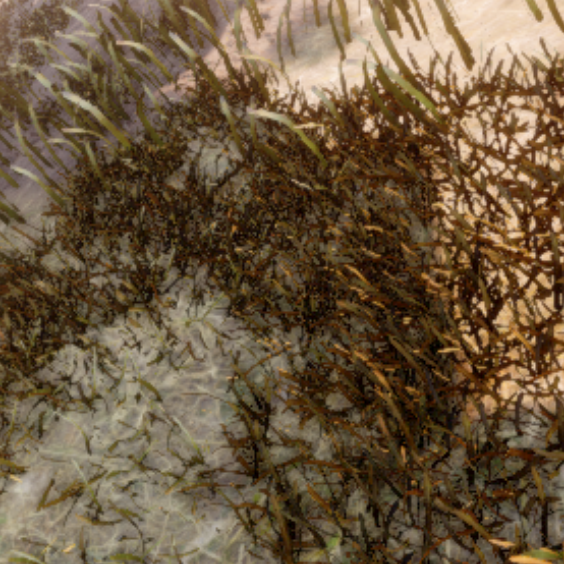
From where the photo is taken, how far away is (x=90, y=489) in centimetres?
458

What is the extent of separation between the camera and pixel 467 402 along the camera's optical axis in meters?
3.56

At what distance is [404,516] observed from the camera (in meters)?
3.43

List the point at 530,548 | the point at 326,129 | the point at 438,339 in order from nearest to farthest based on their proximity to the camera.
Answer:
the point at 530,548 → the point at 438,339 → the point at 326,129

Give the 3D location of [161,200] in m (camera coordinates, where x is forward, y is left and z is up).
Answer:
(6.63, 1.21, 0.85)

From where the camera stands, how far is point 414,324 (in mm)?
3899

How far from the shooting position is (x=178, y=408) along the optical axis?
5092 mm

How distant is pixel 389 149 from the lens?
5036mm

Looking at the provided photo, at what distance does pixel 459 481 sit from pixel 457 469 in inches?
2.6

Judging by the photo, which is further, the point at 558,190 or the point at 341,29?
the point at 341,29

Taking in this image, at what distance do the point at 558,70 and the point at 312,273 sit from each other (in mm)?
2266

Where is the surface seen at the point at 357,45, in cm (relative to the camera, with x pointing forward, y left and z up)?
(728, -88, 275)

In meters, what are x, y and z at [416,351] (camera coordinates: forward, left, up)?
(3.61, -0.74, -0.37)

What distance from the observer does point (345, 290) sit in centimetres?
500

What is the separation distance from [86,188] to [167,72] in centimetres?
175

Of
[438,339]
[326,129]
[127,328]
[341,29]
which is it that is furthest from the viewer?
[341,29]

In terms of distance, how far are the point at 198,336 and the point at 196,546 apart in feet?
5.32

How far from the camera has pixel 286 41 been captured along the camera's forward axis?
7.81 metres

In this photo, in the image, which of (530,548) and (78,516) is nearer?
(530,548)

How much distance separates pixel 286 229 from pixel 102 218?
6.72ft

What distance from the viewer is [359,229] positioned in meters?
4.88

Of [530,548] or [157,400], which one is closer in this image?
[530,548]

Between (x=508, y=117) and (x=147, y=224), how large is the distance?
10.5 feet
